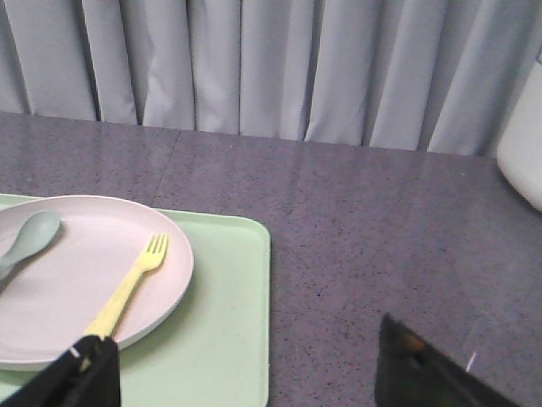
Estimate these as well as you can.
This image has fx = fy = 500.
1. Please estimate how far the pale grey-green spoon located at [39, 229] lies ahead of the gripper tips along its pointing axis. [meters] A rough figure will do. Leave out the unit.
0.36
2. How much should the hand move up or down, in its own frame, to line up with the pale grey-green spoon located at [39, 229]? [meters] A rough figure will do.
down: 0.10
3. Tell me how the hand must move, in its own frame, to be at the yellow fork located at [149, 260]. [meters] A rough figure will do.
left: 0.09 / down: 0.12 / forward: 0.34
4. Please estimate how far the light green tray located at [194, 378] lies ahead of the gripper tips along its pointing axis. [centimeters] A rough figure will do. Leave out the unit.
21
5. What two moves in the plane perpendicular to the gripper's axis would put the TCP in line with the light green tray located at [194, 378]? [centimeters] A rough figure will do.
left: 4 / down: 16
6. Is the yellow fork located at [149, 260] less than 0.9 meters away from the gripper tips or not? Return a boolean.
True
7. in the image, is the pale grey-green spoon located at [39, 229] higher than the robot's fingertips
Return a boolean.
True
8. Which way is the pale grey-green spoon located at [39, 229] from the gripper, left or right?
left
